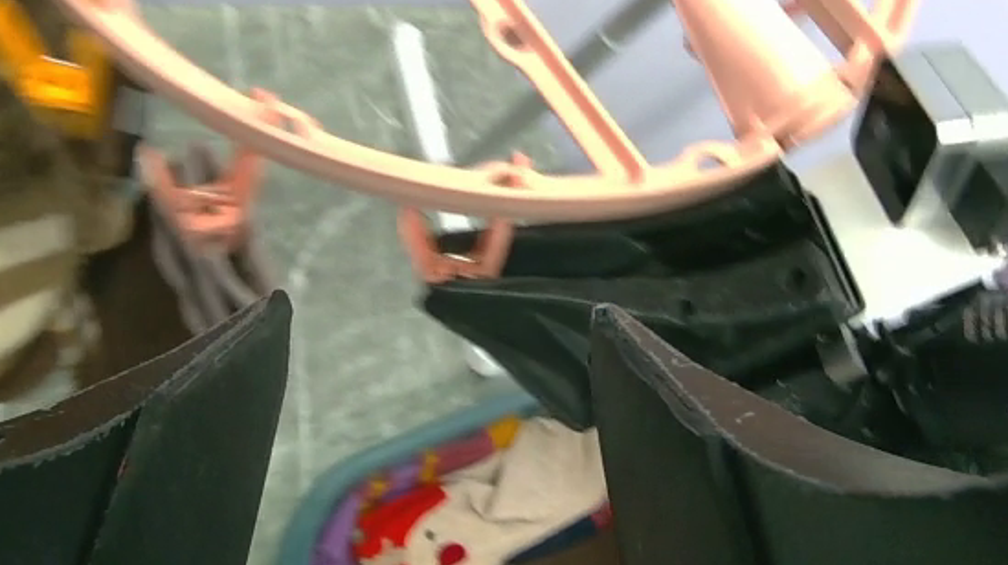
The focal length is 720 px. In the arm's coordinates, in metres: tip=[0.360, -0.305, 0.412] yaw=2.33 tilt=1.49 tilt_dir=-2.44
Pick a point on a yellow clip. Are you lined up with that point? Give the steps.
Yellow clip: pixel (68, 94)
Where the gripper would land if lowered vertically: (93, 563)
Offset right in the picture ≈ -0.083 m
Offset up in the picture ≈ 0.074 m
Picture right, in the arm's axes = (cos(yaw), sin(yaw)) = (cos(2.33), sin(2.33)) = (-0.688, 0.725)
Picture up, in the arm's axes = (-sin(yaw), cos(yaw)) = (-0.725, -0.688)
Move = offset right * picture right + offset up * picture up = -0.083 * (-0.688, 0.725) + 0.074 * (-0.725, -0.688) = (0.003, -0.111) m
New position = tip + move = (0.360, -0.305) + (0.003, -0.111) = (0.363, -0.416) m
Length of the move = sqrt(0.003^2 + (-0.111)^2) = 0.111 m
Lined up (within 0.02 m)? 0.111 >= 0.02, so no
